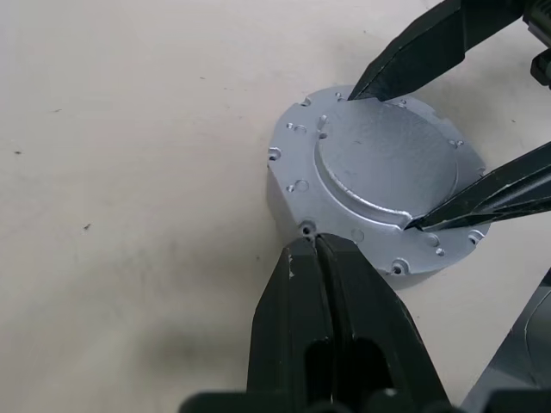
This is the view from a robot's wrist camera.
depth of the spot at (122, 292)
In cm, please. 12.8 cm
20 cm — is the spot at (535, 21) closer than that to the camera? Yes
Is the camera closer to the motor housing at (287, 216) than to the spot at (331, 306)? No
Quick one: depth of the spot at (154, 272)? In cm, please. 13.3 cm
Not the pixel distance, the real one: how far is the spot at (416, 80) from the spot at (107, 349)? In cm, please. 16.1 cm
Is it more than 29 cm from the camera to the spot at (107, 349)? No
